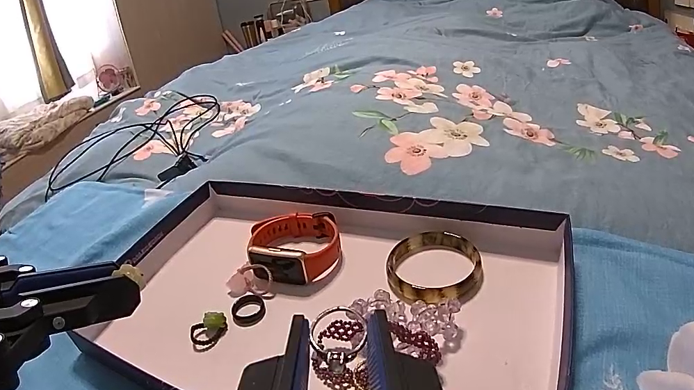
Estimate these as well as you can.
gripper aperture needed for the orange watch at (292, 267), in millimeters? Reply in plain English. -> The real width of the orange watch at (292, 267) is roughly 63 mm.
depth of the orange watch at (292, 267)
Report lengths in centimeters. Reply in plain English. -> The distance from the camera to the orange watch at (292, 267) is 27.7 cm.
